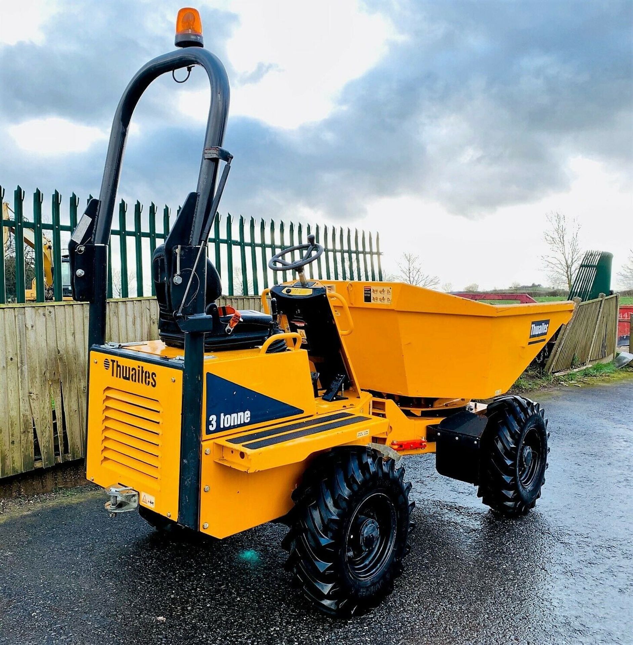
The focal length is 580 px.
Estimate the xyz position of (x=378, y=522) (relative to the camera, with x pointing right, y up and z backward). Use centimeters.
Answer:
(38, -121, -354)

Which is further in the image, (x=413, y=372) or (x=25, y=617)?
(x=413, y=372)

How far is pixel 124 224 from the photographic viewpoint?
6258 mm

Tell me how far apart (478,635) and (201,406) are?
1.92m

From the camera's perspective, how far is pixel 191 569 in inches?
150

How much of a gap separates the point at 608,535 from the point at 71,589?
3.82 metres

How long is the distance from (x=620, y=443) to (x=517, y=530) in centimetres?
333

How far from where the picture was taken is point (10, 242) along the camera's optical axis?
20.9ft

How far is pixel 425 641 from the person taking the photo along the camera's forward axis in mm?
3057

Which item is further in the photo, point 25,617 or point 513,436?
point 513,436

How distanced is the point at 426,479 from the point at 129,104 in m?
4.16

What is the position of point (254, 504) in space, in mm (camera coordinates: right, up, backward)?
(-345, -1009, -3232)

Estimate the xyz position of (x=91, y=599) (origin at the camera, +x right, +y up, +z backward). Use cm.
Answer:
(-133, -164, -346)

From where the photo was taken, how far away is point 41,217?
18.6ft

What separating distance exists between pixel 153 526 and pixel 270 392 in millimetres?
1817

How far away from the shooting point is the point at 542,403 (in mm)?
9305

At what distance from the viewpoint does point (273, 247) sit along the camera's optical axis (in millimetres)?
7836

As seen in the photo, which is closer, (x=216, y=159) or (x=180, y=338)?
(x=216, y=159)

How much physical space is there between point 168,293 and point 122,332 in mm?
3528

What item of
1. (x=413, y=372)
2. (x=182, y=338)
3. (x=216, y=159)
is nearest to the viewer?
(x=216, y=159)

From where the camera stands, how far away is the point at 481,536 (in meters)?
4.35

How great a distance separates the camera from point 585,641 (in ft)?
10.2

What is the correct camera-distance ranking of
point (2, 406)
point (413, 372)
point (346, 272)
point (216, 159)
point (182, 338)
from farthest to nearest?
point (346, 272) → point (2, 406) → point (413, 372) → point (182, 338) → point (216, 159)
